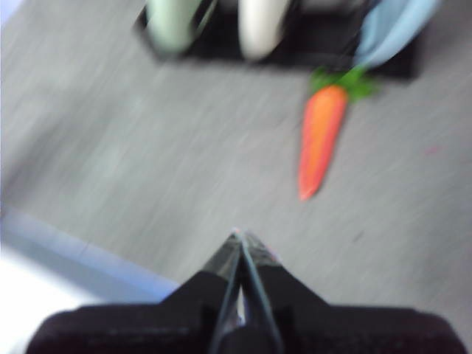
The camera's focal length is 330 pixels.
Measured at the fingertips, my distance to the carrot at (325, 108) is 30 centimeters.
